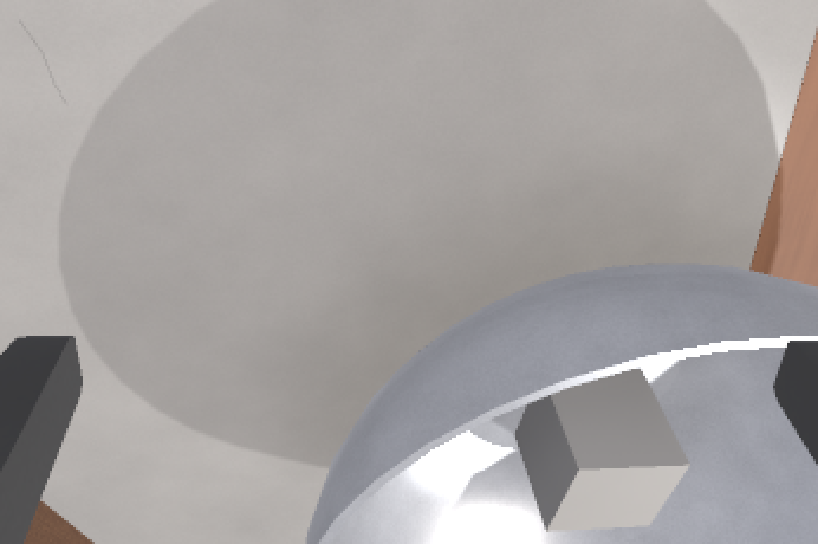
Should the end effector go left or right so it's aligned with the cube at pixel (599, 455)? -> right
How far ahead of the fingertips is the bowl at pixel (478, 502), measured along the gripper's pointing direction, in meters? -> 0.134
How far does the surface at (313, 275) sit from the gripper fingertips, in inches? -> 5.5
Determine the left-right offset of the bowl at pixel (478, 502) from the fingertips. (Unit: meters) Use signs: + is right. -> 0.041
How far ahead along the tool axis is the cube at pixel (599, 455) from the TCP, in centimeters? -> 10.3
